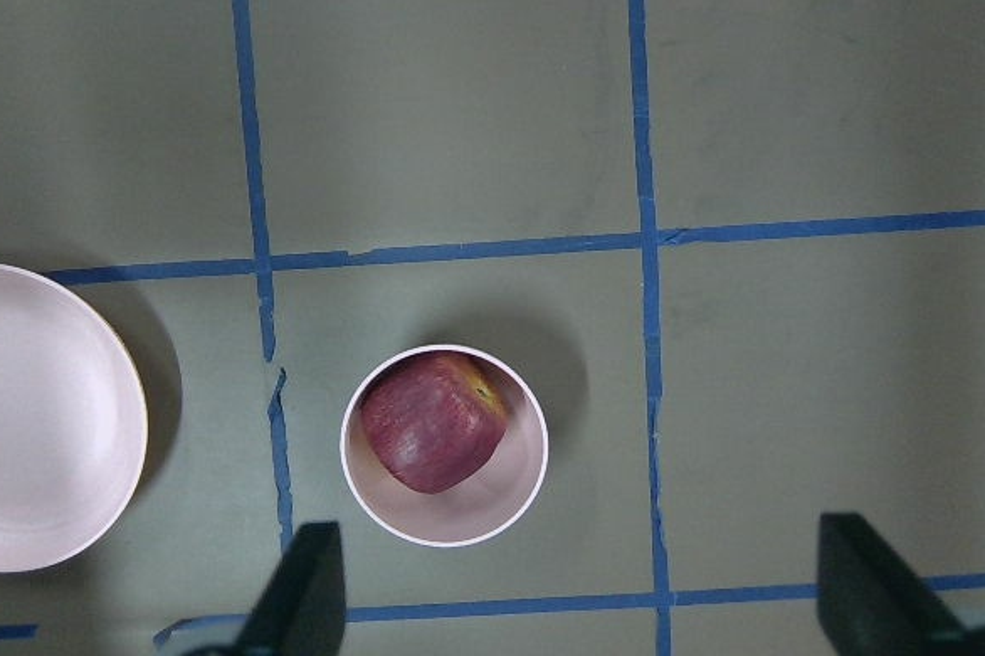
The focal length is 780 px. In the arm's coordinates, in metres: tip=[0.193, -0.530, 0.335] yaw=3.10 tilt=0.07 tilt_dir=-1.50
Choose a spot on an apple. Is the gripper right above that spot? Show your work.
Apple: pixel (434, 416)
Where the gripper would land: (546, 327)
Offset right in the image ≈ -0.067 m
Offset up in the image ≈ -0.047 m
Image right, in the arm's axes = (cos(yaw), sin(yaw)) = (cos(3.10), sin(3.10)) = (-0.999, 0.042)
Image up, in the arm's axes = (-sin(yaw), cos(yaw)) = (-0.042, -0.999)
Move = offset right × image right + offset up × image up = -0.067 × (-0.999, 0.042) + (-0.047) × (-0.042, -0.999) = (0.069, 0.044) m
Goal = tip + move = (0.193, -0.530) + (0.069, 0.044) = (0.262, -0.486) m
Length of the move = √(0.069² + 0.044²) = 0.082 m
Lined up (within 0.02 m)? 0.082 ≥ 0.02, so no
